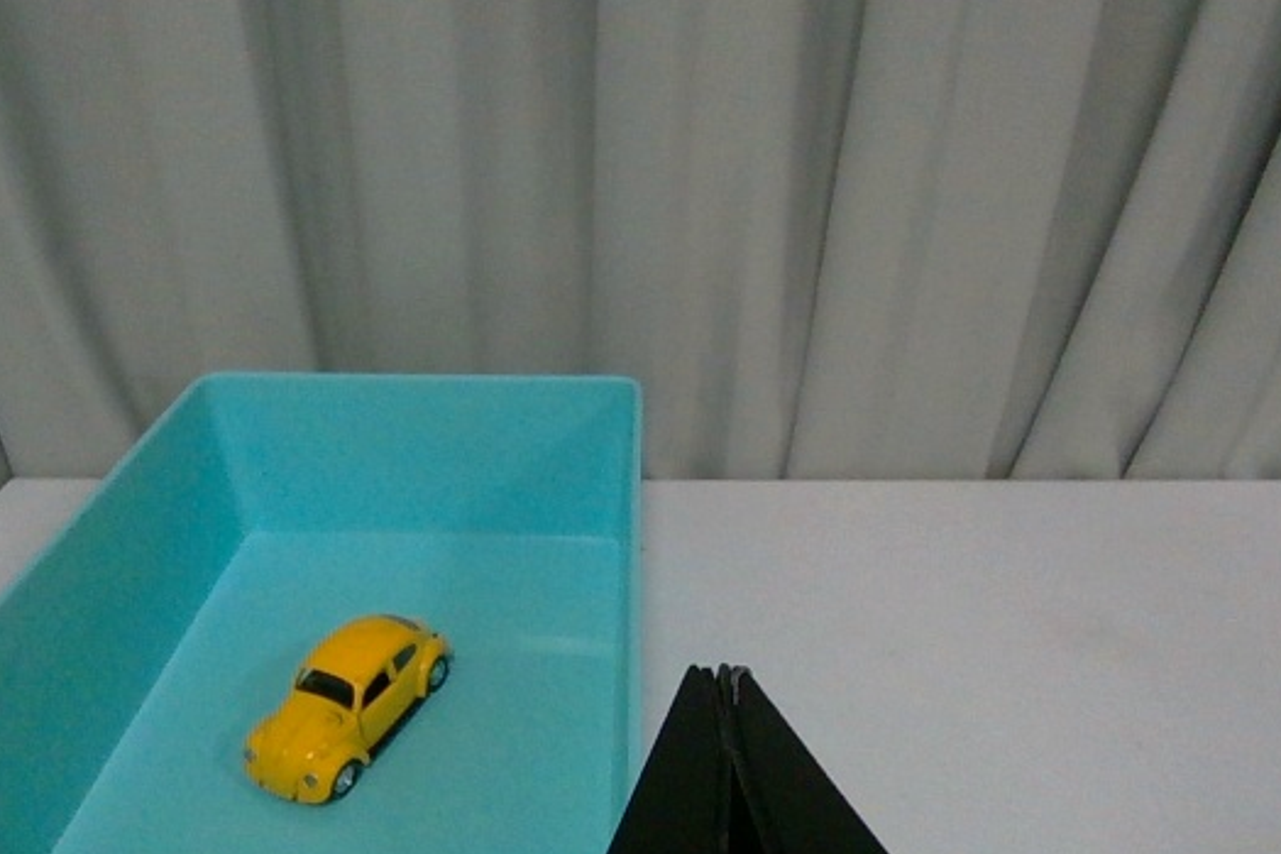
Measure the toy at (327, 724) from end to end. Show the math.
Actual size ≈ 9.4 cm
Edge pixels: (269, 791), (418, 621)
Size in the image = √((418 - 269)² + (791 - 621)²) = 226 px
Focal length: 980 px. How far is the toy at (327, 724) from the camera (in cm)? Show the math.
Depth = focal length · actual size / size in the image = 980 · 9.4 / 226 = 40.8 cm
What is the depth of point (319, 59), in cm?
49.3
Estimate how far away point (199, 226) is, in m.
0.517
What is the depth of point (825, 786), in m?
0.080
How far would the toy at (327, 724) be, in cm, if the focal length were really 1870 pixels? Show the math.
Depth = focal length · actual size / size in the image = 1870 · 9.4 / 226 = 77.8 cm
